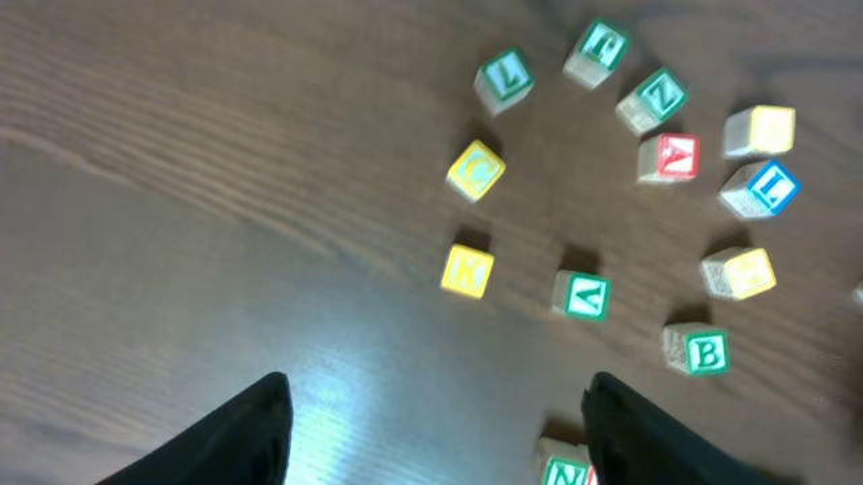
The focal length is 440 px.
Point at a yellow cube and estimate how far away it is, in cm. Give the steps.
Position in the image: (468, 262)
Opposite edges: (460, 292), (474, 250)
Size in the image = sqrt((474 - 460)^2 + (292 - 250)^2) = 44 px
Physical size: about 3.1 cm
Distance from the camera = focal length * physical size / size in the image = 440 * 3.1 / 44 = 31.0 cm
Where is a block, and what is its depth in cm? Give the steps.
Position in the image: (657, 99)
Opposite edges: (639, 87), (666, 118)
Size in the image = sqrt((666 - 639)^2 + (118 - 87)^2) = 41 px
Physical size: about 3.0 cm
Distance from the camera = focal length * physical size / size in the image = 440 * 3.0 / 41 = 32.2 cm
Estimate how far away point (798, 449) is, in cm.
34.3
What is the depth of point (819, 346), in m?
0.34
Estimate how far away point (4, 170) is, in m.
0.33
